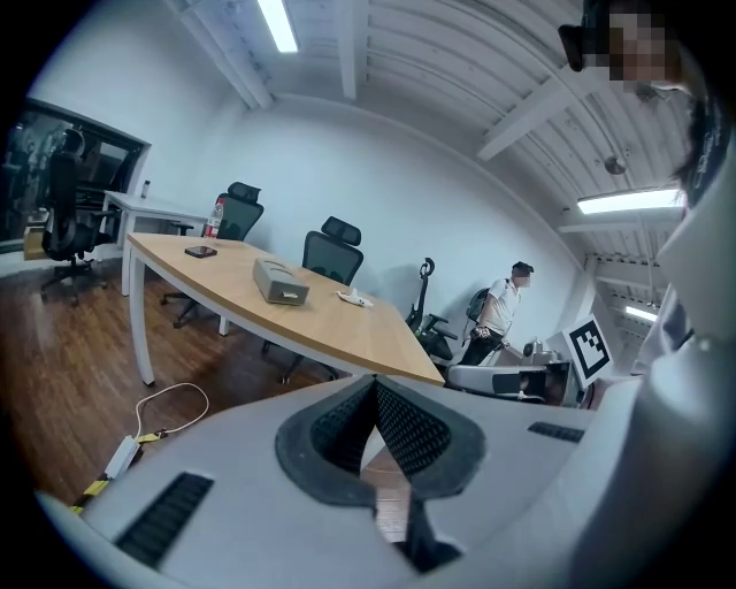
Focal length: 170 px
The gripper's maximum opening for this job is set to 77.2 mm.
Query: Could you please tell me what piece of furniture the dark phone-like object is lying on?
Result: The wooden-topped table
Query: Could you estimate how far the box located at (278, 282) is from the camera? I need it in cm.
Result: Estimated at 44 cm.
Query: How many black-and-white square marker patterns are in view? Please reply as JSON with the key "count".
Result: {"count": 1}
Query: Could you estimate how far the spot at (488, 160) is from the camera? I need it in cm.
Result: Around 158 cm.
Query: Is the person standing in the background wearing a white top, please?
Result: Yes, they are.
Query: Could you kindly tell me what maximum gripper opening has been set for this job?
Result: The maximum gripper opening is set to 77.2 mm.
